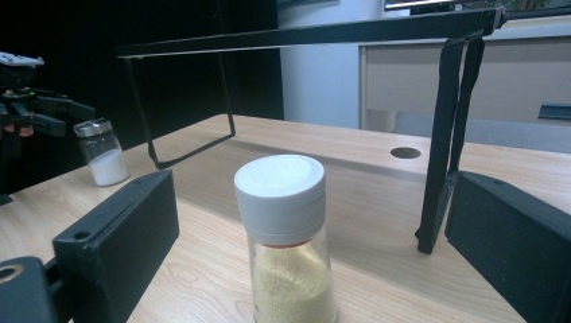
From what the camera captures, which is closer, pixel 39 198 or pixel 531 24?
pixel 39 198

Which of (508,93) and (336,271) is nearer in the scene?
(336,271)

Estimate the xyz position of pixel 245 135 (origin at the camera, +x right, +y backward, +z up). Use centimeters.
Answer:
(-11.0, -82.6, 7.3)

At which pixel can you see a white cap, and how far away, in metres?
(283, 202), 0.190 metres

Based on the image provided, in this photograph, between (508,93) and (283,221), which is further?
(508,93)

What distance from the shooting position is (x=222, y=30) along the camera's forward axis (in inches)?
68.68

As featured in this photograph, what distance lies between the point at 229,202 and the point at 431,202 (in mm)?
311

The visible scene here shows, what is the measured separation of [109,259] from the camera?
6.5 cm

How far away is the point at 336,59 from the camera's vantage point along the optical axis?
185.9 centimetres

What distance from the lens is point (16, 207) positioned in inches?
21.89

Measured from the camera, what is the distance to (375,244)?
37.0cm

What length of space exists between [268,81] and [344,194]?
5.391 feet

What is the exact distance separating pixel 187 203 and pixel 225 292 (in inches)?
8.76

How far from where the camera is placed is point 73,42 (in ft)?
3.614

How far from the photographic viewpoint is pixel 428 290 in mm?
300

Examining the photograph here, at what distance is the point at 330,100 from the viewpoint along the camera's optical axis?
198.4cm

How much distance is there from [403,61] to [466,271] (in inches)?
58.44

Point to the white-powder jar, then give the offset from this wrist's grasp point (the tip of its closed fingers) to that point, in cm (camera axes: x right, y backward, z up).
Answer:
(101, 152), offset (-38.0, -47.8, 2.4)

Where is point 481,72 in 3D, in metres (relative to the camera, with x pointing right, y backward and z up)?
(0.925, -1.369, 0.421)
